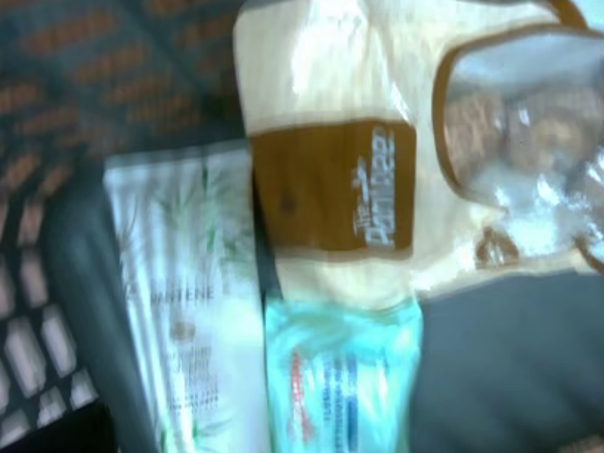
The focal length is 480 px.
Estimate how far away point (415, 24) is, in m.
0.18
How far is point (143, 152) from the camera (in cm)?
23.6
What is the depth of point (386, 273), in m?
0.24
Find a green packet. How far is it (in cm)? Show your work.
Location: (343, 353)
Edges: (272, 411), (406, 411)
Size in the image = 406 − 272 = 134 px
Physical size ≈ 7.2 cm
Distance from the camera = focal length × physical size / size in the image = 480 × 7.2 / 134 = 25.8 cm
